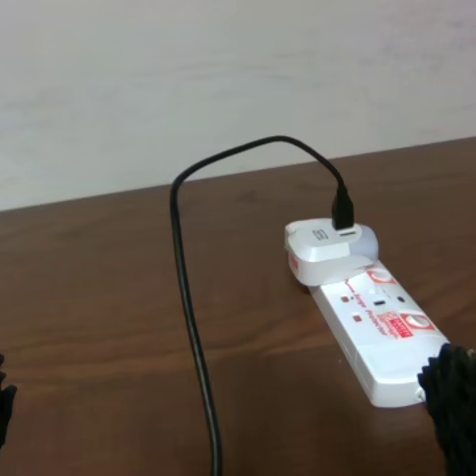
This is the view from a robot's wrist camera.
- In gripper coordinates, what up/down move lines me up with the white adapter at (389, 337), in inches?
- 4.5in down.
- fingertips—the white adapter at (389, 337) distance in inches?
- Approx. 9.4in.
